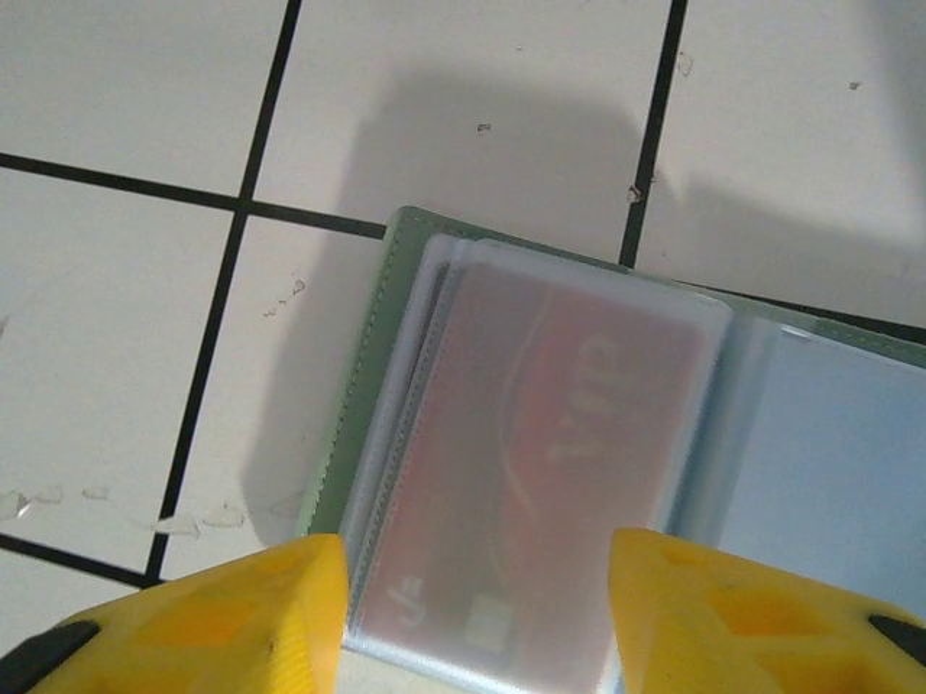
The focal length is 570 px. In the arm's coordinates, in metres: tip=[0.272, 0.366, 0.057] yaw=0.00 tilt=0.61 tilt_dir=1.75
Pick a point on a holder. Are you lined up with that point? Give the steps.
Holder: at (374, 362)
Spot straight below the gripper: (492, 528)
Error right in the image ≈ -0.030 m
Error up in the image ≈ 0.039 m
Image right, in the arm's axes = (cos(yaw), sin(yaw)) = (cos(0.00), sin(0.00)) = (1.000, 0.000)
Image up, in the arm's axes = (-sin(yaw), cos(yaw)) = (0.000, 1.000)
Move = error right × image right + error up × image up = -0.030 × (1.000, 0.000) + 0.039 × (0.000, 1.000) = (-0.030, 0.039) m
Target = tip + move = (0.272, 0.366) + (-0.030, 0.039) = (0.242, 0.405) m
Distance to move = √((-0.030)² + 0.039²) = 0.049 m
Lined up (within 0.02 m)? 0.049 ≥ 0.02, so no
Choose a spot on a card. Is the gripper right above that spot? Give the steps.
Card: at (565, 448)
Spot straight below the gripper: (492, 528)
Error right in the image ≈ 0.016 m
Error up in the image ≈ 0.017 m
Image right, in the arm's axes = (cos(yaw), sin(yaw)) = (cos(0.00), sin(0.00)) = (1.000, 0.000)
Image up, in the arm's axes = (-sin(yaw), cos(yaw)) = (0.000, 1.000)
Move = error right × image right + error up × image up = 0.016 × (1.000, 0.000) + 0.017 × (0.000, 1.000) = (0.016, 0.017) m
Target = tip + move = (0.272, 0.366) + (0.016, 0.017) = (0.288, 0.383) m
Distance to move = √(0.016² + 0.017²) = 0.023 m
Lined up (within 0.02 m)? 0.023 ≥ 0.02, so no
